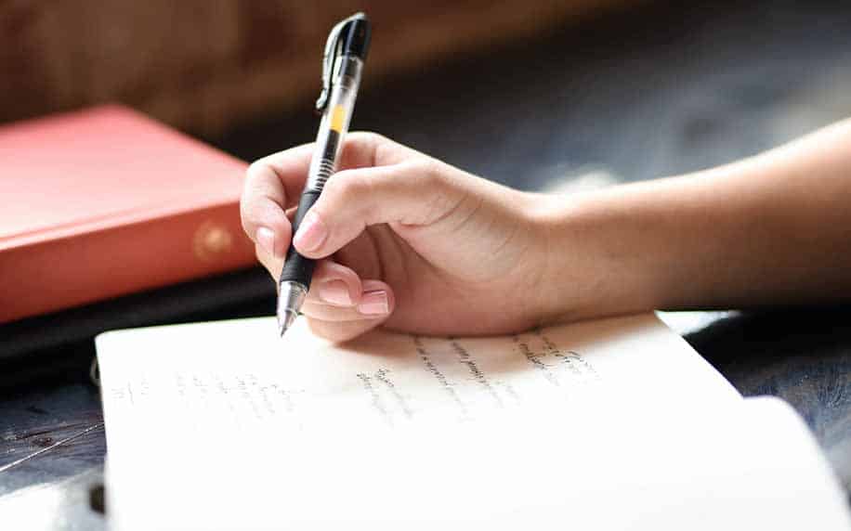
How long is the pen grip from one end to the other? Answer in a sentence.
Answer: My estimate is 3.7 centimetres.
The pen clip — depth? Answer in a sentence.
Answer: It's about 75.8 centimetres away.
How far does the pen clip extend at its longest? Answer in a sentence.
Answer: It's about 4.5 centimetres long.
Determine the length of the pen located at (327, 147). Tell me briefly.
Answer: Estimated 14.2 centimetres.
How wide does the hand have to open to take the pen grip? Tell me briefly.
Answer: Just about 1.2 centimetres.
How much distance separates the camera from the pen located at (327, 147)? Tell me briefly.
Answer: Close to 73.3 centimetres.
